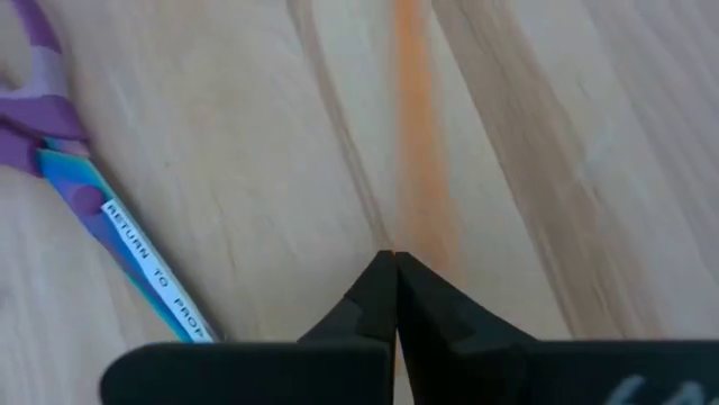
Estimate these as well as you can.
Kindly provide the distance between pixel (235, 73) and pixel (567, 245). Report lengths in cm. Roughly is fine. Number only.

13

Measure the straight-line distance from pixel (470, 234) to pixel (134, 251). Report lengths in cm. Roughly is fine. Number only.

11

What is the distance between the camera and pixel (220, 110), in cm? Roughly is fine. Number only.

13

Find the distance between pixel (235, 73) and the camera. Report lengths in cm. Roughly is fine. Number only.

13

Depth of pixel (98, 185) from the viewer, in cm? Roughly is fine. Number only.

12

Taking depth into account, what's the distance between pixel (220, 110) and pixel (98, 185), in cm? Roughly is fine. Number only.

5

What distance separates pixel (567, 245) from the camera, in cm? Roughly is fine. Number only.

11

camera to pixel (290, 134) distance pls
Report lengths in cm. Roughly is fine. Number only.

12

